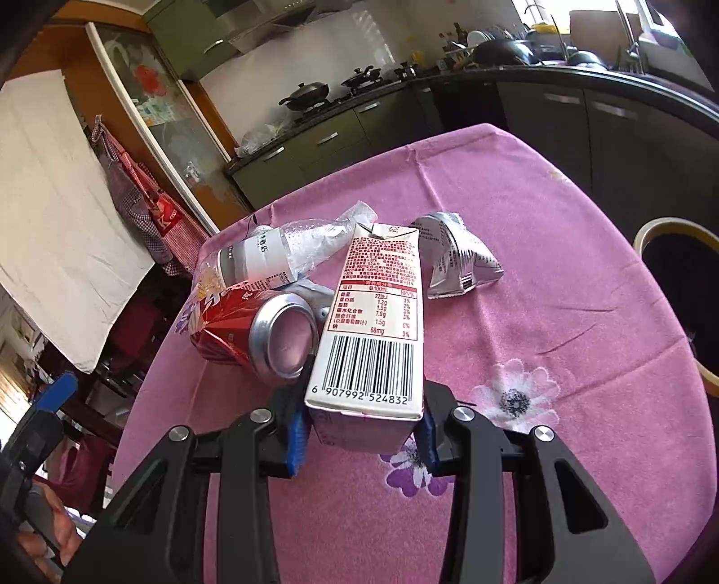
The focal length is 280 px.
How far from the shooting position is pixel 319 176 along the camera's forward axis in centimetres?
161.4

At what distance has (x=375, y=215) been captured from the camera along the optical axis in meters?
0.300

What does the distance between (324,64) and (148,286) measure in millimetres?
1977

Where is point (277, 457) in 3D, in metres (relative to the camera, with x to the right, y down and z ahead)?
(-0.021, 0.043, 0.064)

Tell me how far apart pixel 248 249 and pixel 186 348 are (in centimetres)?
18.0

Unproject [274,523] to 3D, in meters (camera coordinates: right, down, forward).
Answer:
(-0.051, 0.139, 0.122)

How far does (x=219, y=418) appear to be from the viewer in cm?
20.1

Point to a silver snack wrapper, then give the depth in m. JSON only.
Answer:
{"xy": [454, 255], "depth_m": 0.167}

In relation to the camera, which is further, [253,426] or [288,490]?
[288,490]

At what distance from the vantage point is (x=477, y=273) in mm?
171

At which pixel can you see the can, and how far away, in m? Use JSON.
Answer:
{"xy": [252, 333], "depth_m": 0.152}

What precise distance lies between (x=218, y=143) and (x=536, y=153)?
6.285 feet

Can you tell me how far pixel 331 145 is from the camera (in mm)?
1501

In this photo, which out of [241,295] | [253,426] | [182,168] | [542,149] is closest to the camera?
[253,426]

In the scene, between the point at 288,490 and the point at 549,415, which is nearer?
the point at 549,415

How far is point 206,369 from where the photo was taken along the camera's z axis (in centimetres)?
25.8

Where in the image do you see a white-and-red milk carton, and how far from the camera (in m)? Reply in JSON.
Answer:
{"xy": [378, 314], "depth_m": 0.106}

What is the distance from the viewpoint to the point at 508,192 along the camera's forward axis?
24.3 centimetres

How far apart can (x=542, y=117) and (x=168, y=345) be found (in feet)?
3.463

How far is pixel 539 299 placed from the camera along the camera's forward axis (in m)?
0.154
